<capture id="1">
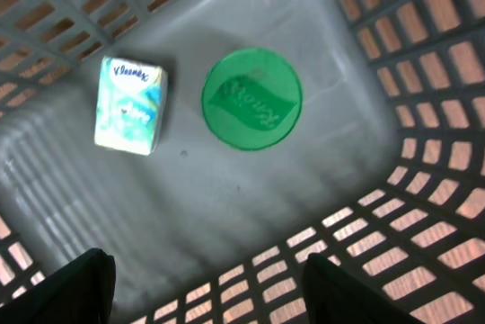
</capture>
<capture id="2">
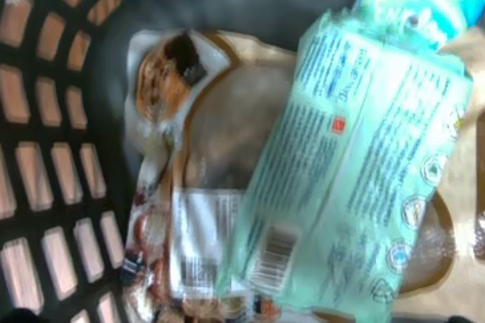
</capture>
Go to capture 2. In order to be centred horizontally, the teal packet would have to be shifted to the left.
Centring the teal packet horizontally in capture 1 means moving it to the right.
